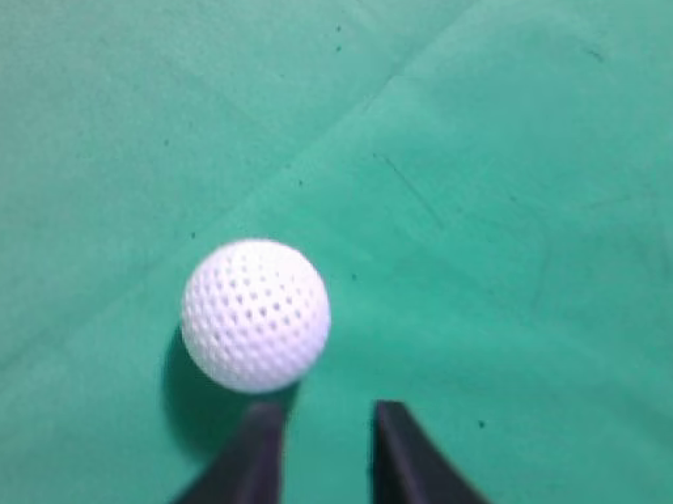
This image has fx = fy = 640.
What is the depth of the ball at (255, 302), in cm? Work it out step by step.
Real span ≈ 3.8 cm
Edges: (255, 240), (255, 393)
Apparent span = 393 - 240 = 153 px
Depth = focal length * real span / apparent span = 640 * 3.8 / 153 = 15.9 cm
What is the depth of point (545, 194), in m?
0.217
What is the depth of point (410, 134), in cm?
20.7
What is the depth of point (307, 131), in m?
0.199
